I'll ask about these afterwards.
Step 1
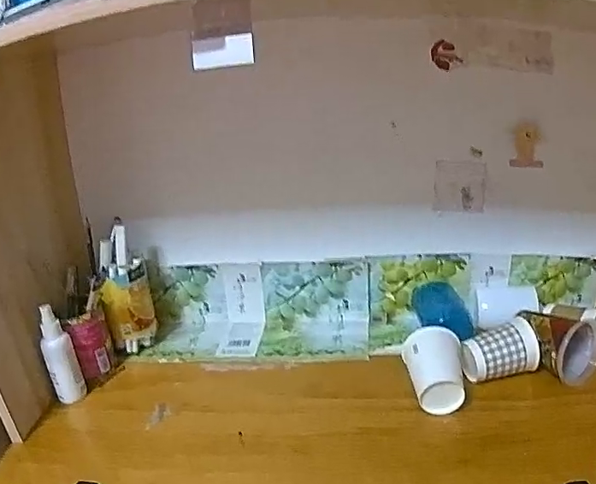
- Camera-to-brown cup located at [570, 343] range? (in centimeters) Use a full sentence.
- From the viewpoint of this photo, the brown cup located at [570, 343] is 58.1 centimeters away.
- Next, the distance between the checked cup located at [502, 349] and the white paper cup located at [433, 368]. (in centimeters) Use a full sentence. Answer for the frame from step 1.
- The distance of the checked cup located at [502, 349] from the white paper cup located at [433, 368] is about 9.8 centimeters.
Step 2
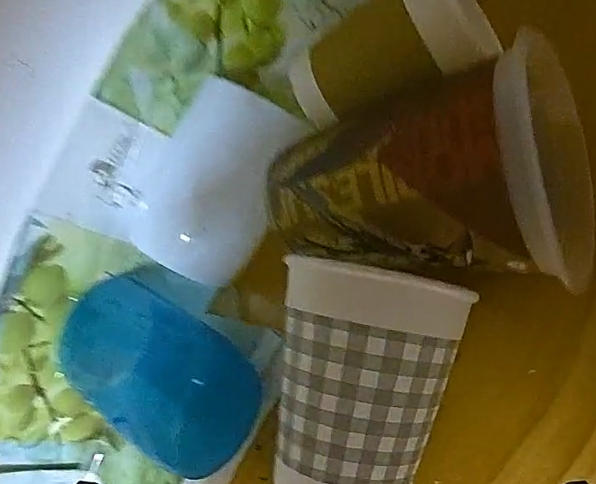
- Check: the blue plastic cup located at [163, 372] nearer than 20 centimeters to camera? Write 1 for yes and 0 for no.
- 0
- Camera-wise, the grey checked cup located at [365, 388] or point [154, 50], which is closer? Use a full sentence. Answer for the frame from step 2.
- Of the grey checked cup located at [365, 388] and point [154, 50], the camera is closer to the grey checked cup located at [365, 388].
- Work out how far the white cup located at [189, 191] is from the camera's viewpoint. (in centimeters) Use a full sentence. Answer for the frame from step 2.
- From the lens, the white cup located at [189, 191] is about 28.7 centimeters away.
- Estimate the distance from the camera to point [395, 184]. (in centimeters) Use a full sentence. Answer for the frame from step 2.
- The distance from the camera to point [395, 184] is 17.5 centimeters.
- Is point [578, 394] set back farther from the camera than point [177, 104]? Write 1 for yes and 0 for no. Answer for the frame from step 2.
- 0
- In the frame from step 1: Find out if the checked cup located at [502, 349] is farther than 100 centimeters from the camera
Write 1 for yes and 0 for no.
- 0
